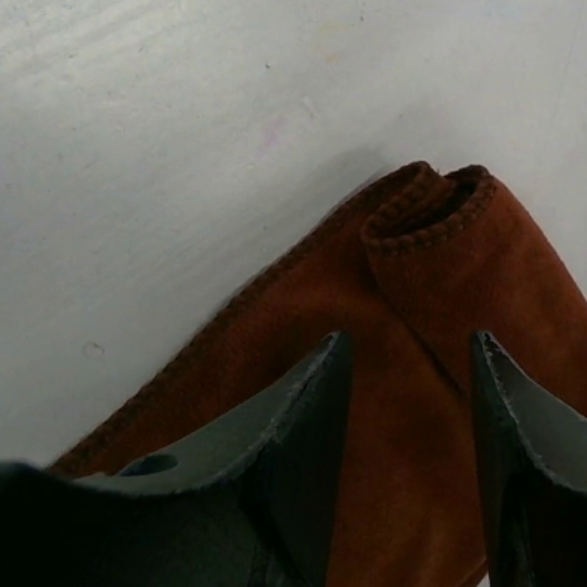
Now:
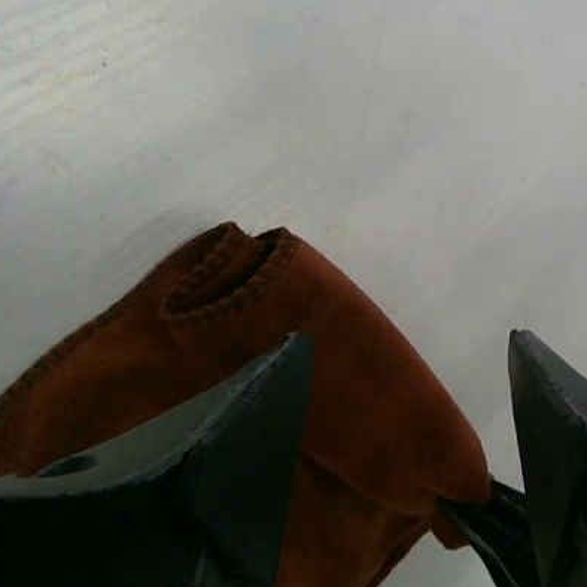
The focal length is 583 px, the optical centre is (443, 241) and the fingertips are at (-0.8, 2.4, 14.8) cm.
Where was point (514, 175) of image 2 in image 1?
out of view
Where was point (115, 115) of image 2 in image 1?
[363, 67]
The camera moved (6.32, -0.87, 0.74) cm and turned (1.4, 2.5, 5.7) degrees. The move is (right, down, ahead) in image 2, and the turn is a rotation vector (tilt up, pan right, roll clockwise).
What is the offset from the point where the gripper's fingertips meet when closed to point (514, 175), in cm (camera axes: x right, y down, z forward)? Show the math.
Match in image 1: out of view, so can't triangulate
Estimated depth ≈ 29.7 cm
Right of the camera = (x - centre x) × depth / focal length = (514 - 443) × 29.7 / 583 = 3.6 cm
Down from the camera = (y - centre y) × depth / focal length = (175 - 241) × 29.7 / 583 = -3.4 cm
Offset = (right, down, depth) - fingertips = (3.6, -3.4, 29.7) - (-0.8, 2.4, 14.8) = (4.4, -5.8, 14.9) cm
Would closing now pinch that exact spot? no
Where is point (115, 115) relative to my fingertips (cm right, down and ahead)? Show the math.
Match in image 1: (363, 67)
Lens distortion: small
With the camera's turn undone = (363, 67) rotated by (-1.4, -2.5, -5.7) degrees = (321, 91)
Shift in x = 321 - 115 = 206 px
Pixels from centre = 321 - 443 = -122 px
Depth = (focal length × move right - pixels from centre × move ahead) / shift = (583 × 6.32 - (-122) × 0.74) / 206 = (3684.56 - (-90.28)) / 206 = 3774.84 / 206 = 18.3 cm
Right of the camera = (x - centre x) × depth / focal length = (115 - 443) × 18.3 / 583 = -10.3 cm
Down from the camera = (y - centre y) × depth / focal length = (115 - 241) × 18.3 / 583 = -4.0 cm
Offset = (right, down, depth) - fingertips = (-10.3, -4.0, 18.3) - (-0.8, 2.4, 14.8) = (-9.5, -6.4, 3.5) cm
Would closing now pinch that exact spot? no
